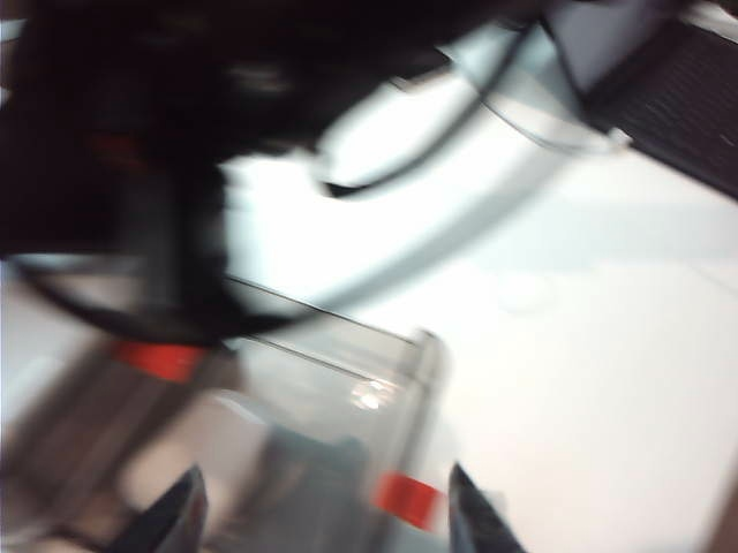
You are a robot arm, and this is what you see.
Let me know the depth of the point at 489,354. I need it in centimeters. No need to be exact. 34 centimeters
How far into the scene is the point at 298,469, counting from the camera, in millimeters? 284 millimeters
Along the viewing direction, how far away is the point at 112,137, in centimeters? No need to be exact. 12 centimeters
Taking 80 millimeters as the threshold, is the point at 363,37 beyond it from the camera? Yes
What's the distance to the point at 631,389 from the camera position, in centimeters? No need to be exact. 34 centimeters
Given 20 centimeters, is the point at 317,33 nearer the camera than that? Yes
